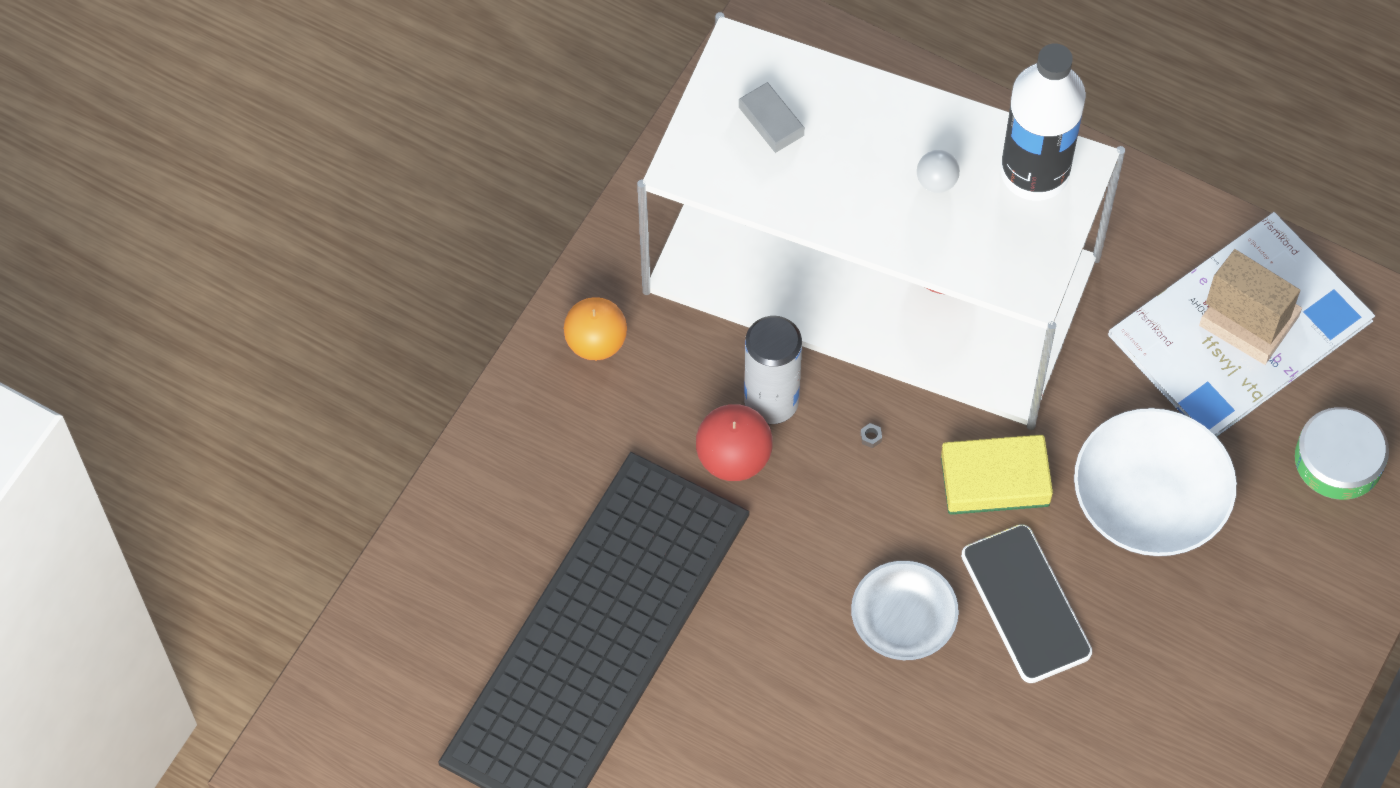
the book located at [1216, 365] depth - 3.05 meters
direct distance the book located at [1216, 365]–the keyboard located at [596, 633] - 0.66 meters
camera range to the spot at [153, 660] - 3.59 meters
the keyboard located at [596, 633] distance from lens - 2.93 meters
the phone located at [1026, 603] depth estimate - 2.95 meters
